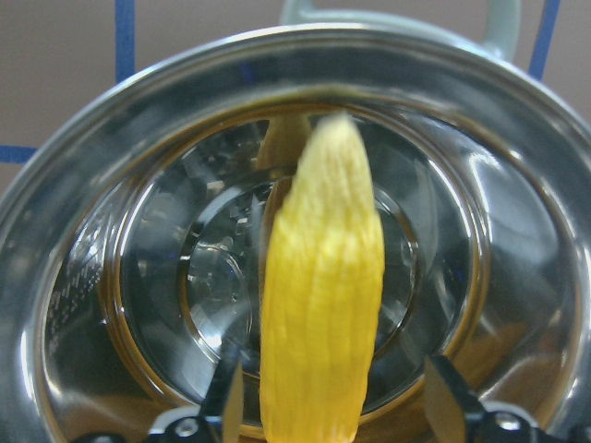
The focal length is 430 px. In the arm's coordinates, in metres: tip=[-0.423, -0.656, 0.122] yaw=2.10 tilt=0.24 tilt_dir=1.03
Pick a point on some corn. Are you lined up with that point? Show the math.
Corn: pixel (325, 258)
Spot straight below the gripper: (324, 354)
Error right in the image ≈ 0.000 m
Error up in the image ≈ 0.042 m
Image right, in the arm's axes = (cos(yaw), sin(yaw)) = (cos(2.10), sin(2.10)) = (-0.505, 0.863)
Image up, in the arm's axes = (-sin(yaw), cos(yaw)) = (-0.863, -0.505)
Move = error right × image right + error up × image up = 0.000 × (-0.505, 0.863) + 0.042 × (-0.863, -0.505) = (-0.036, -0.021) m
New position = tip + move = (-0.423, -0.656) + (-0.036, -0.021) = (-0.459, -0.677) m
Distance to move = √((-0.036)² + (-0.021)²) = 0.042 m
Lined up (within 0.02 m)? 0.042 ≥ 0.02, so no
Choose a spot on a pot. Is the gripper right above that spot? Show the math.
Pot: pixel (130, 221)
Spot straight below the gripper: (324, 354)
Error right in the image ≈ -0.085 m
Error up in the image ≈ 0.044 m
Image right, in the arm's axes = (cos(yaw), sin(yaw)) = (cos(2.10), sin(2.10)) = (-0.505, 0.863)
Image up, in the arm's axes = (-sin(yaw), cos(yaw)) = (-0.863, -0.505)
Move = error right × image right + error up × image up = -0.085 × (-0.505, 0.863) + 0.044 × (-0.863, -0.505) = (0.005, -0.096) m
New position = tip + move = (-0.423, -0.656) + (0.005, -0.096) = (-0.418, -0.752) m
Distance to move = √(0.005² + (-0.096)²) = 0.096 m
Lined up (within 0.02 m)? 0.096 ≥ 0.02, so no
